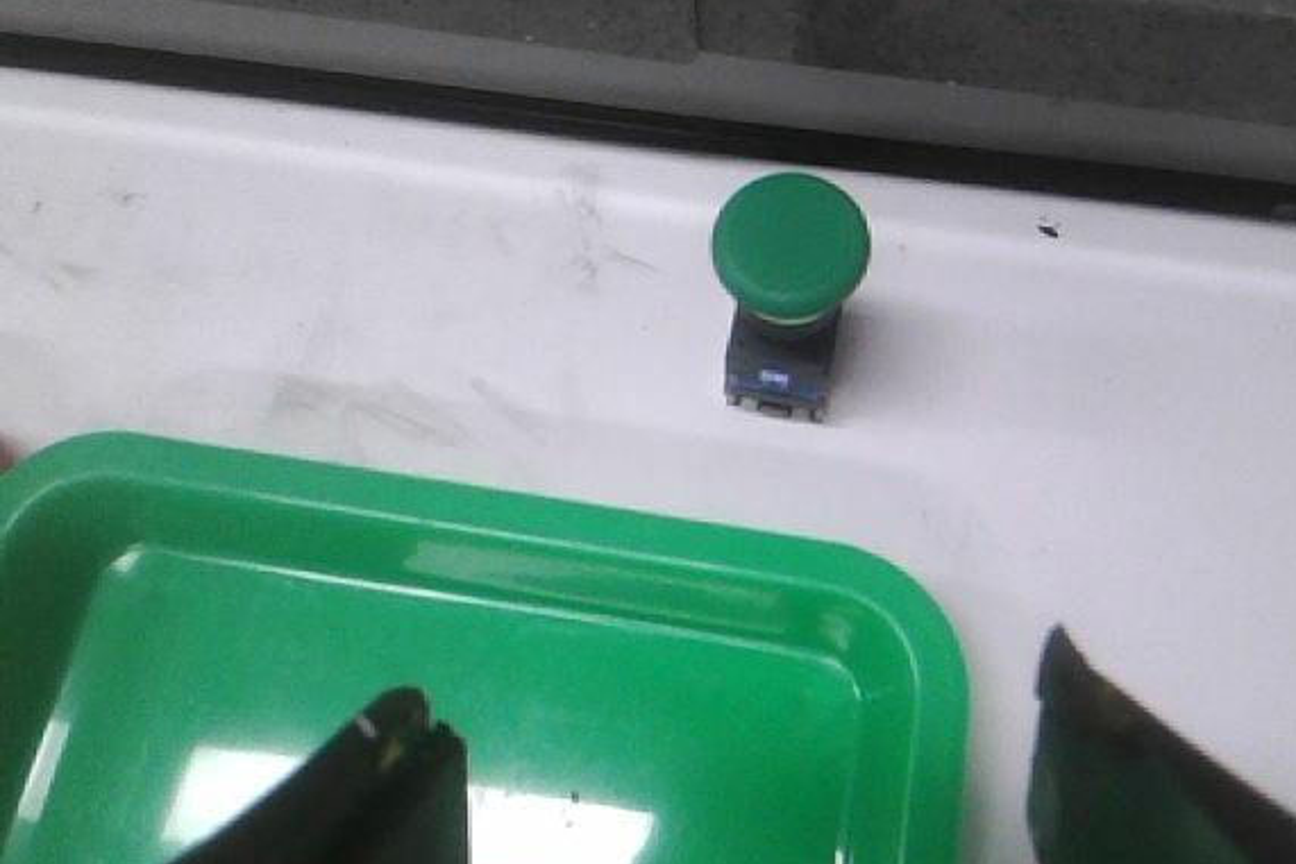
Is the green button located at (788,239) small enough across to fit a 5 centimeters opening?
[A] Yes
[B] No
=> A
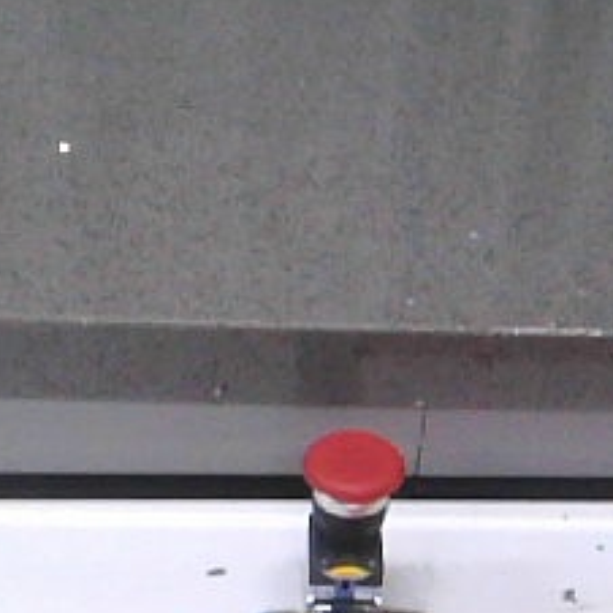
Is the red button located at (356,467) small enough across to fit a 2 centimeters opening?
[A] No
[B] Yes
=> A
